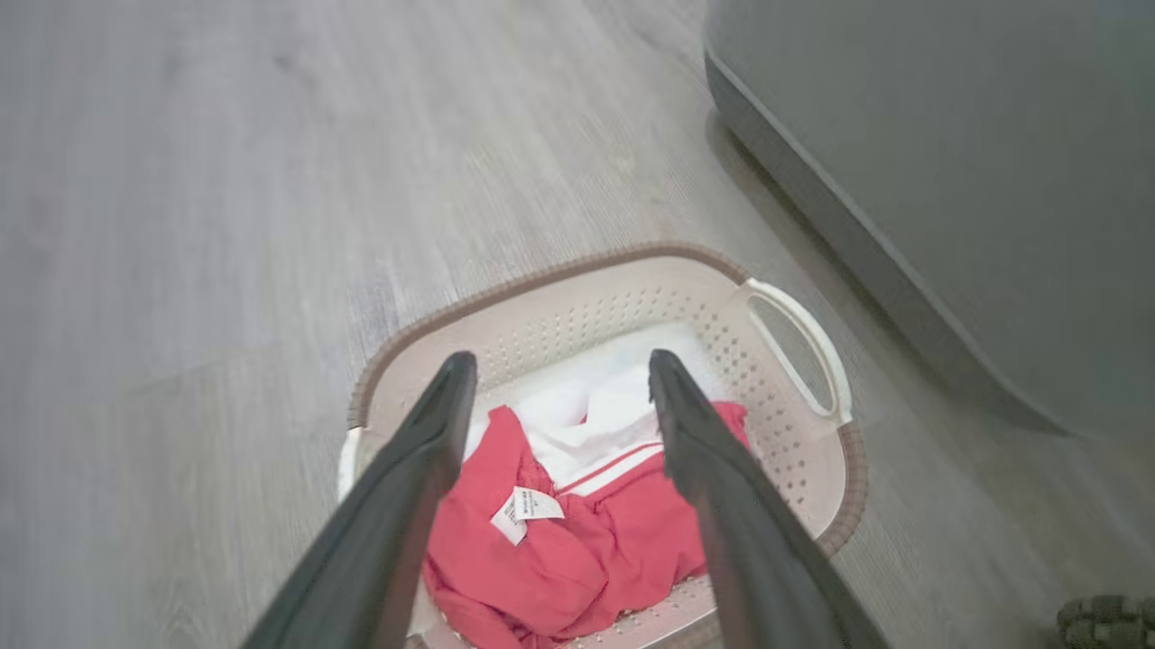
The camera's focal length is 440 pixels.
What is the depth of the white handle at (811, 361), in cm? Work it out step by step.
Real span ≈ 10.7 cm
Opposite edges: (757, 280), (850, 418)
Span in the image = √((850 − 757)² + (418 − 280)²) = 166 px
Depth = focal length × real span / span in the image = 440 × 10.7 / 166 = 28.4 cm
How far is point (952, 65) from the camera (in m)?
0.297
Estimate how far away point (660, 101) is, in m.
0.647
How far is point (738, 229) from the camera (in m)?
0.543
